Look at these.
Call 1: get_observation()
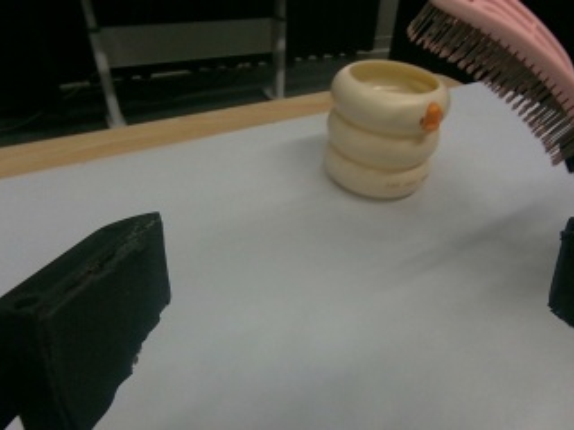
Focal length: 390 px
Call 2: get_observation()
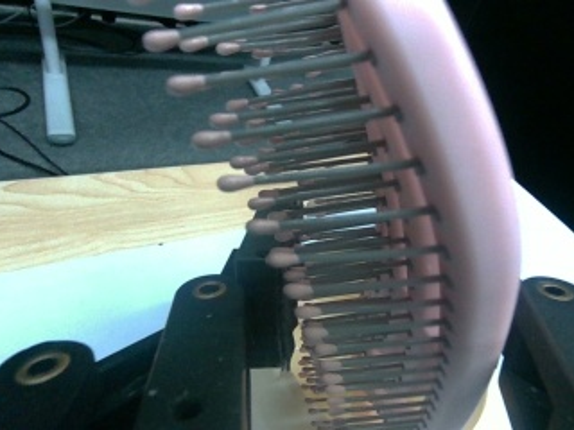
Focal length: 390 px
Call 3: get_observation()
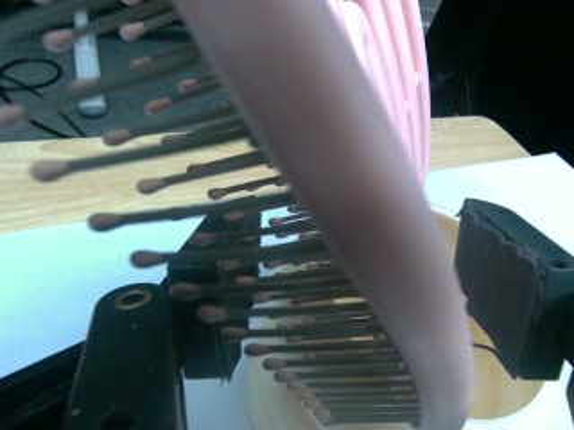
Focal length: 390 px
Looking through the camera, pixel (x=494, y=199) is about 0.329 metres away.
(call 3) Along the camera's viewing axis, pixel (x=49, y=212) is 0.253 metres out.
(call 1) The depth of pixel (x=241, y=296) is 0.265 metres.
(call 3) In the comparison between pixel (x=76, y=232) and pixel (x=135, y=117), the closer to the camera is pixel (x=76, y=232).
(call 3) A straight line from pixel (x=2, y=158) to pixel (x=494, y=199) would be 0.375 metres long.
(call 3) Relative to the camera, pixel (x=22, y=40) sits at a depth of 1.390 metres.
